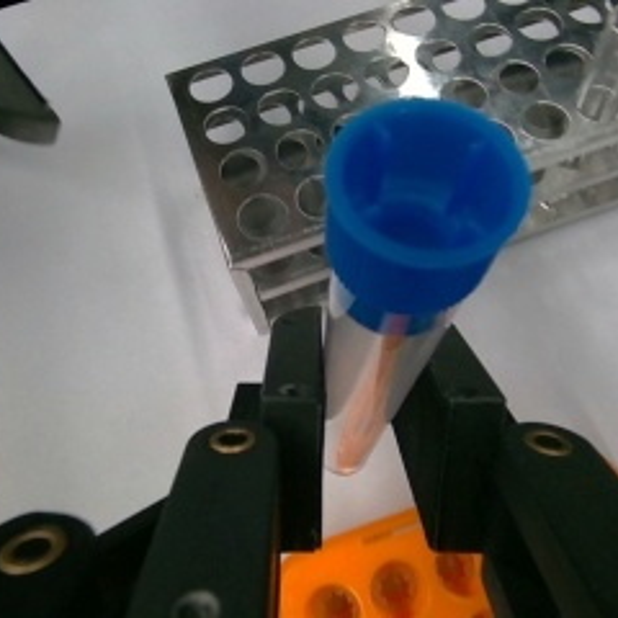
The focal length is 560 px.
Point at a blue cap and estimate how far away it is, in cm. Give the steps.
Location: (423, 168)
Edge pixels: (427, 101), (427, 315)
Apparent size = 315 - 101 = 214 px
True size: about 1.6 cm
Distance = focal length * true size / apparent size = 560 * 1.6 / 214 = 4.2 cm
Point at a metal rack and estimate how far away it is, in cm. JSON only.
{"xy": [495, 55], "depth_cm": 23.3}
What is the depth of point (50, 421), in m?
0.262
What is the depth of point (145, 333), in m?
0.276
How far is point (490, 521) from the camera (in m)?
0.074
